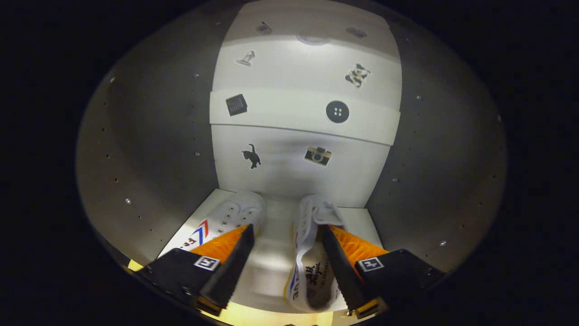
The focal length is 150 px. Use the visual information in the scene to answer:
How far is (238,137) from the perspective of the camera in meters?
0.263

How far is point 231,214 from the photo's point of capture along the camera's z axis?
0.213 meters

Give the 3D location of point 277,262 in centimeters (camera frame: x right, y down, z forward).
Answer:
(-2.4, 15.1, 16.9)

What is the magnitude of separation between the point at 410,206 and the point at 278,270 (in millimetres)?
210

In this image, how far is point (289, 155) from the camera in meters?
0.271

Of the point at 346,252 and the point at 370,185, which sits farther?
the point at 370,185

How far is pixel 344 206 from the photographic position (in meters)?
0.313

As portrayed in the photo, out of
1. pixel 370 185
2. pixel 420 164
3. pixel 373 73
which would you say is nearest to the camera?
pixel 420 164

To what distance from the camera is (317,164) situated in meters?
0.273

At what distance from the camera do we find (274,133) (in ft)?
0.833

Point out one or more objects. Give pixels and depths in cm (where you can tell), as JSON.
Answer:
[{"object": "shoe cabinet", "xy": [149, 149]}, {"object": "white back wall", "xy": [289, 180], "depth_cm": 29.6}, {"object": "cat", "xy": [252, 156], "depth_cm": 27.8}]

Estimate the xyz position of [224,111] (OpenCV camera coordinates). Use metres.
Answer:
(-0.131, -0.124, 0.239)

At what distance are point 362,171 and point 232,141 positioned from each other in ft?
0.857

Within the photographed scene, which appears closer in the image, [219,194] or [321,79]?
[321,79]

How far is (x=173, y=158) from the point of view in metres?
0.169

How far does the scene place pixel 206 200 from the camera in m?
0.268

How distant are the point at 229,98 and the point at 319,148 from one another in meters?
0.198

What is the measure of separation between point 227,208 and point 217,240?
128mm
